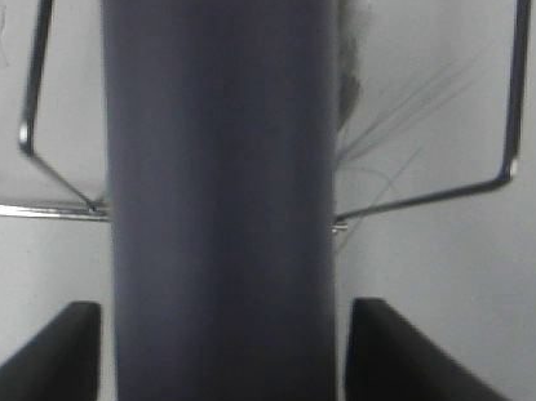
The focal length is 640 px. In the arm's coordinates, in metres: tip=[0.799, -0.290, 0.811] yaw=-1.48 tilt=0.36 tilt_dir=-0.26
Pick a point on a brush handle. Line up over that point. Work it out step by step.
Brush handle: at (217, 215)
Where the gripper would land: (224, 346)
Offset right in the picture ~ -0.005 m
Offset up in the picture ~ 0.026 m
Picture right, in the arm's axes = (cos(yaw), sin(yaw)) = (cos(-1.48), sin(-1.48)) = (0.091, -0.996)
Picture up, in the arm's axes = (-sin(yaw), cos(yaw)) = (0.996, 0.091)
Move = offset right * picture right + offset up * picture up = -0.005 * (0.091, -0.996) + 0.026 * (0.996, 0.091) = (0.025, 0.007) m
Target = tip + move = (0.799, -0.290) + (0.025, 0.007) = (0.824, -0.283) m
Distance to move = sqrt(0.025**2 + 0.007**2) = 0.026 m
Lined up before moving (within 0.02 m)? 0.026 >= 0.02, so no
